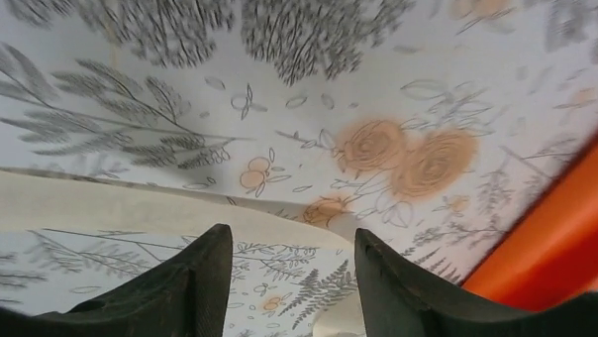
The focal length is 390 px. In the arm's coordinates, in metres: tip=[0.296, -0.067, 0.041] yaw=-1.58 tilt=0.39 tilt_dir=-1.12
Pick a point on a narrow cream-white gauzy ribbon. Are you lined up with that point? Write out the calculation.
Narrow cream-white gauzy ribbon: at (14, 201)
Spot straight below the gripper: (273, 194)
Error right in the image ≈ -0.090 m
Error up in the image ≈ 0.023 m
Image right, in the arm's axes = (cos(yaw), sin(yaw)) = (cos(-1.58), sin(-1.58)) = (-0.009, -1.000)
Image up, in the arm's axes = (-sin(yaw), cos(yaw)) = (1.000, -0.009)
Move = error right · image right + error up · image up = -0.090 · (-0.009, -1.000) + 0.023 · (1.000, -0.009) = (0.024, 0.090) m
New position = tip + move = (0.296, -0.067) + (0.024, 0.090) = (0.320, 0.023) m
Distance to move = √(0.024² + 0.090²) = 0.093 m
Lined up (within 0.02 m)? 0.093 ≥ 0.02, so no
